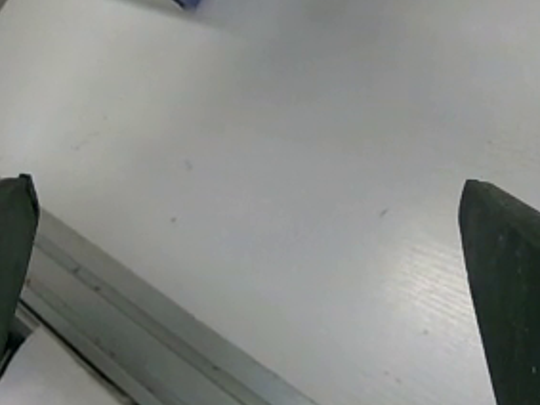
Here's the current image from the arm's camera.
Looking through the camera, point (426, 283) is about 402 mm away.
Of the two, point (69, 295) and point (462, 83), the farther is point (69, 295).
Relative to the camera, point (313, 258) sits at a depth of 448 mm.
